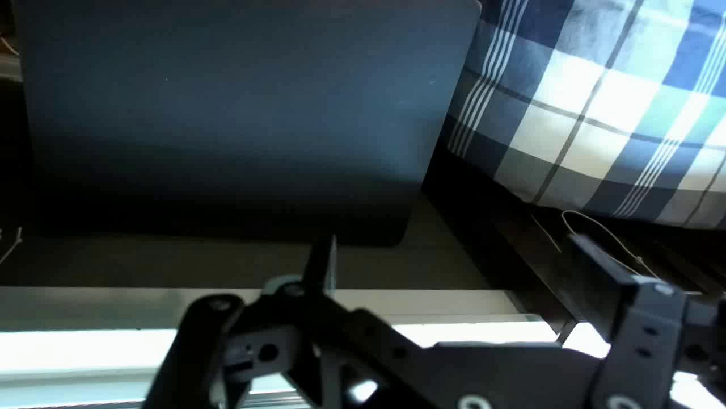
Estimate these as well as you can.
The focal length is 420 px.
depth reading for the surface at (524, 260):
23 inches.
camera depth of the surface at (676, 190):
28 inches.
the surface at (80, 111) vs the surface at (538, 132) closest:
The surface at (80, 111).
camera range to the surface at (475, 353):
4 inches.
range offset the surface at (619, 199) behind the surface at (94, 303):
11 inches.
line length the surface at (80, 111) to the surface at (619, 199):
31 inches.
